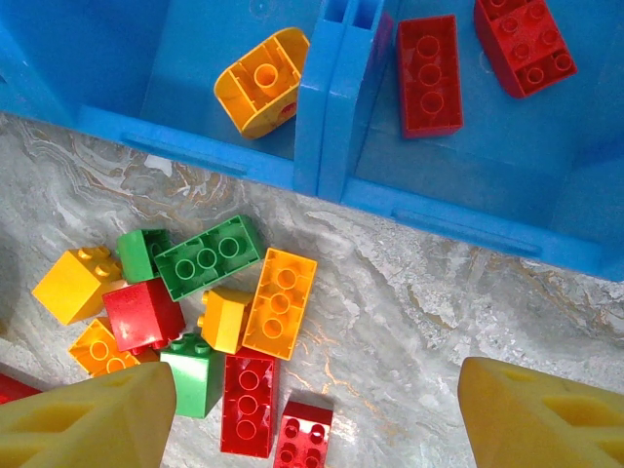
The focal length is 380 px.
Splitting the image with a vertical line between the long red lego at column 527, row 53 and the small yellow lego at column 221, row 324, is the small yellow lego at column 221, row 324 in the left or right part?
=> left
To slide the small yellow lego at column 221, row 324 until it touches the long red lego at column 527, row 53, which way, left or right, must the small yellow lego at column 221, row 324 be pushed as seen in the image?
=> right
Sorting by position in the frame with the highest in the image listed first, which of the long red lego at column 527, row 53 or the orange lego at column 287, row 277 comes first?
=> the long red lego
